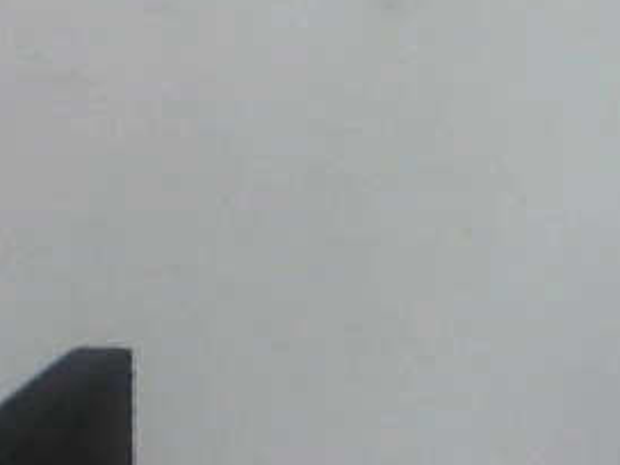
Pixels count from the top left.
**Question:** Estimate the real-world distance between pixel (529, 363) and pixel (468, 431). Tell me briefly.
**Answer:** approx 3.3 centimeters

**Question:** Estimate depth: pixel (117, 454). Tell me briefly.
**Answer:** It's about 11.8 centimeters away.

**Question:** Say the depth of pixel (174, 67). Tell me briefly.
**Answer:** That's 48.3 centimeters.

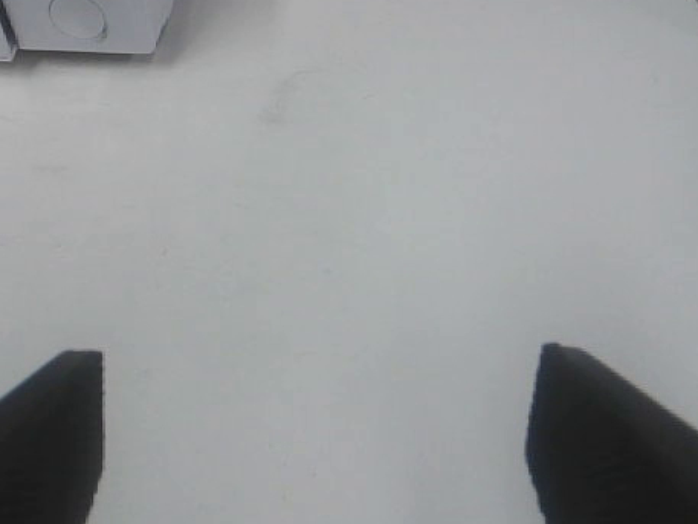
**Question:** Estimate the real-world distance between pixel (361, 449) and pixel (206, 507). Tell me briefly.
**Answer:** approx 7.5 centimeters

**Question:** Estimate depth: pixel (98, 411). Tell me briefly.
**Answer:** It's about 11.6 centimeters away.

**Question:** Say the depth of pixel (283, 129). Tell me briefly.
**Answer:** That's 49.0 centimeters.

